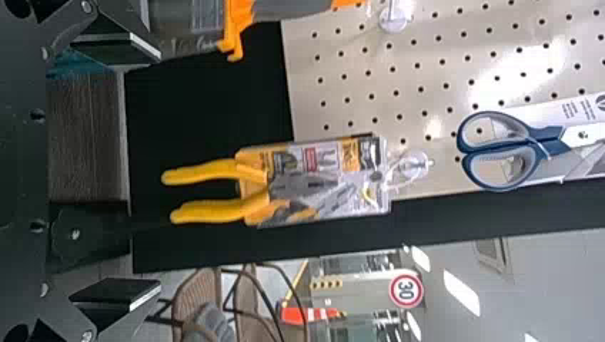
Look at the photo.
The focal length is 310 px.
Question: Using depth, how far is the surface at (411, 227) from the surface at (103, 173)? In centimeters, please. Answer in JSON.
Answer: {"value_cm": 42.0}

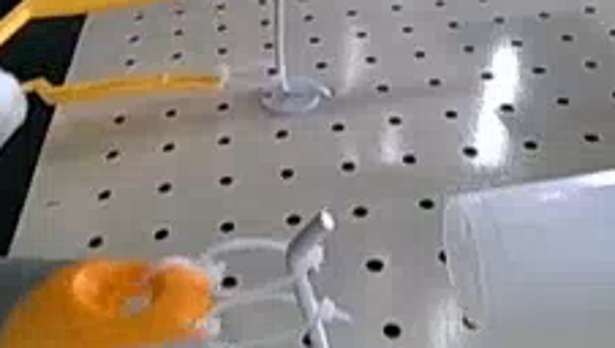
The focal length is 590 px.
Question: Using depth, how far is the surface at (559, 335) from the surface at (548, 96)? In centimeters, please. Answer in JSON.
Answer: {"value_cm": 14.9}

